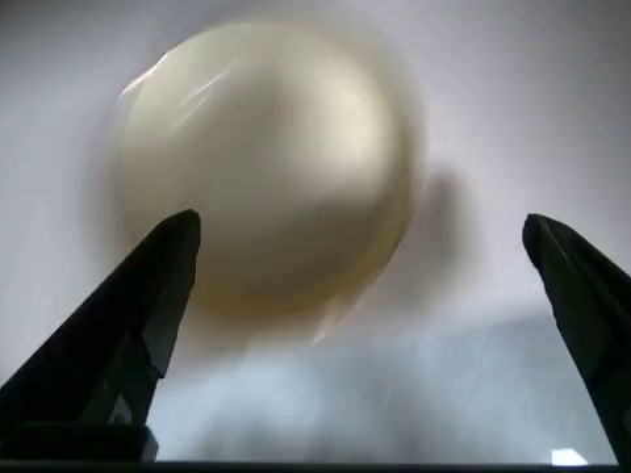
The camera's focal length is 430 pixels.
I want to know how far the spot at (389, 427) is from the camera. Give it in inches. Depth: 22.5in.
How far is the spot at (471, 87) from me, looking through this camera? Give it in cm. That's 21.8cm.
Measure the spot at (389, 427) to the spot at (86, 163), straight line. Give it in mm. It's about 484mm.
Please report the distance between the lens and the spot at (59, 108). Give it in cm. The camera is 27.6cm from the spot at (59, 108).
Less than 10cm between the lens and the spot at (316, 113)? no
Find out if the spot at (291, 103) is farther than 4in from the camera yes
